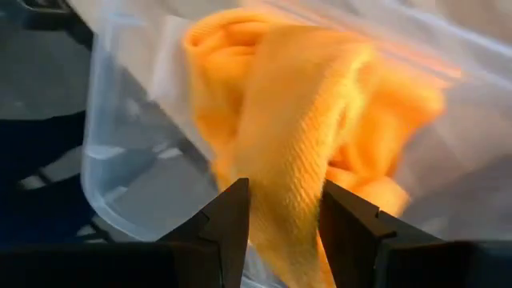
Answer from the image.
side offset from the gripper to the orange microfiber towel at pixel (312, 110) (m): right by 0.010
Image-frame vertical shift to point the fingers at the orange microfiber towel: up
